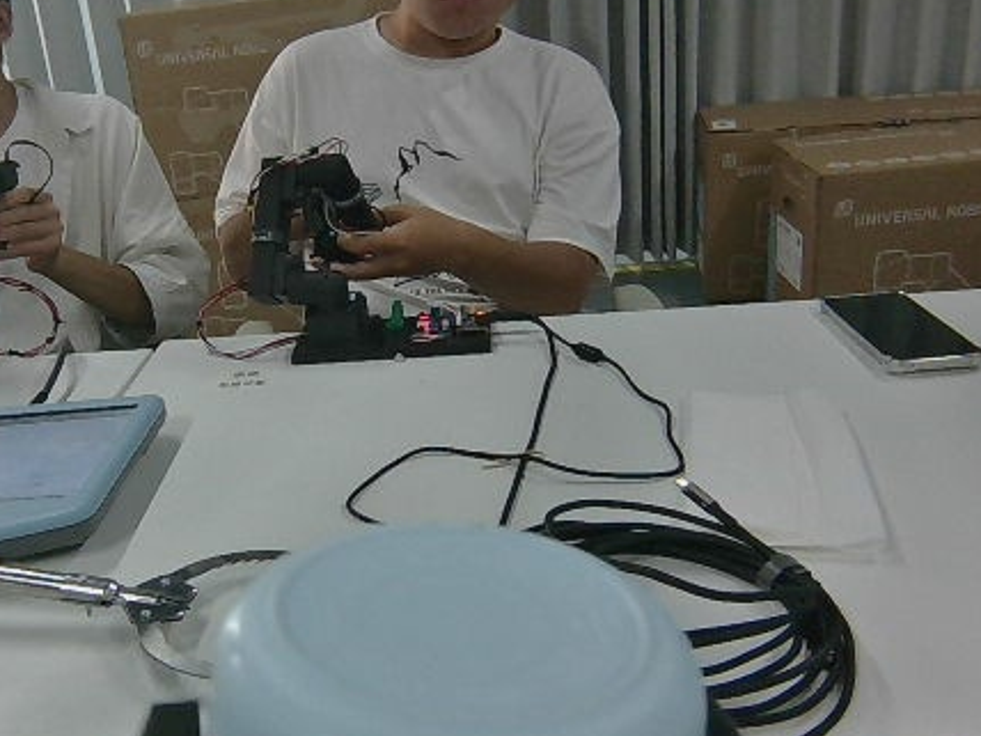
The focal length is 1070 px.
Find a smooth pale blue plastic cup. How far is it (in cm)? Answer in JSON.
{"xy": [454, 716], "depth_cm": 10.9}
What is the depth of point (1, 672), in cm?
66.1
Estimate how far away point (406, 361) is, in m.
1.03
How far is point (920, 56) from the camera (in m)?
3.08
